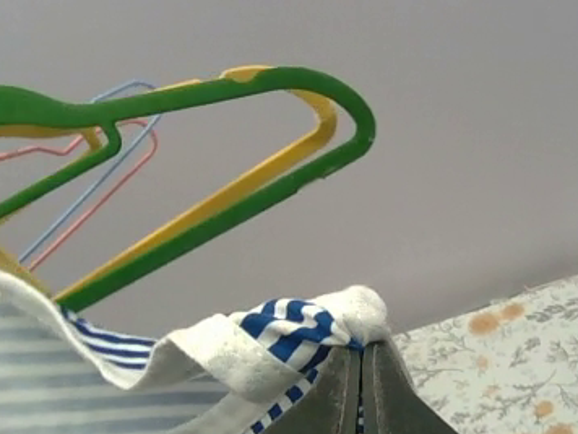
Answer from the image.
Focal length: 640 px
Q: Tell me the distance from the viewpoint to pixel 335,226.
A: About 80.2 cm.
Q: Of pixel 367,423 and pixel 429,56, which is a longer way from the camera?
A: My answer is pixel 429,56.
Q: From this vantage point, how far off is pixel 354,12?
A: Roughly 66.8 cm from the viewpoint.
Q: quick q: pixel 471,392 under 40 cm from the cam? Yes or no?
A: No
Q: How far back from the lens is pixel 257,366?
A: It's roughly 13.8 cm from the lens.
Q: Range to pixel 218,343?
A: Depth: 14.0 cm.
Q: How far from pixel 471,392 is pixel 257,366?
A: Close to 62.4 cm.
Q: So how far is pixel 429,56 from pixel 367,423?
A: Roughly 63.5 cm in a straight line.
